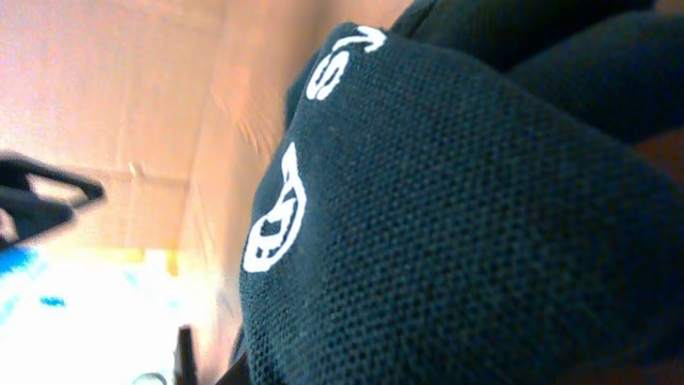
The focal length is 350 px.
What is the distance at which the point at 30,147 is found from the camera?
759 mm

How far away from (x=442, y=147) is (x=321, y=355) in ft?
0.124

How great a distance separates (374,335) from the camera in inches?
1.97

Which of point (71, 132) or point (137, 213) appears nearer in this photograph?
point (71, 132)

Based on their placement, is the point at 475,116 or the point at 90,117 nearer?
the point at 475,116

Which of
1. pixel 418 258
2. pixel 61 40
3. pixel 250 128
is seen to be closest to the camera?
pixel 418 258

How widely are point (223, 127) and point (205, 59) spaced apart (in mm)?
289

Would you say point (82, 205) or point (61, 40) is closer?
point (82, 205)

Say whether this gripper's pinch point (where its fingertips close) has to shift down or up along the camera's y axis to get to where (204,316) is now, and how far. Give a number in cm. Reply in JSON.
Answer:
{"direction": "down", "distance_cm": 15.6}

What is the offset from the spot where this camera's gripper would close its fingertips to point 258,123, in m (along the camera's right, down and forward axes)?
(-0.096, -0.115, 0.320)

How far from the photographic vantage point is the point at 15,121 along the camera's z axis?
0.723 meters

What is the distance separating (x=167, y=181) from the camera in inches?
35.51

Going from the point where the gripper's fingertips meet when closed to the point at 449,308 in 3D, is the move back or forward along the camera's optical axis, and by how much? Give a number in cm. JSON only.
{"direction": "back", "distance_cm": 4.7}

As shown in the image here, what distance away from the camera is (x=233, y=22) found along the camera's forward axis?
651 mm

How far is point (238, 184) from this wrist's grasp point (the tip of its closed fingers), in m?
0.386

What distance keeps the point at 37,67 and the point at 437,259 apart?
0.920m

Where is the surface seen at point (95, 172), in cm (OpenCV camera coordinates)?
(-58.8, -4.4, 83.2)

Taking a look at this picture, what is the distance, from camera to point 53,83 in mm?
709

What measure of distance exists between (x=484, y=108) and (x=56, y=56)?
2.942 feet

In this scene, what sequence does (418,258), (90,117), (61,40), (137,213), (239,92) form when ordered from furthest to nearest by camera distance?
(137,213), (90,117), (61,40), (239,92), (418,258)

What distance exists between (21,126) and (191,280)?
506 mm

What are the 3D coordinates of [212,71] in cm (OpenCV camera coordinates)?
(-29.1, -27.5, 79.4)

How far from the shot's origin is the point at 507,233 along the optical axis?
1.86 inches

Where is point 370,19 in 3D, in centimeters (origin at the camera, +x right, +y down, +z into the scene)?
(2.1, -11.1, 22.5)

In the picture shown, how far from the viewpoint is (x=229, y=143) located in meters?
0.539

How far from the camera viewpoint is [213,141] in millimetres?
664

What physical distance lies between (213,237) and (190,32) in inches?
18.62
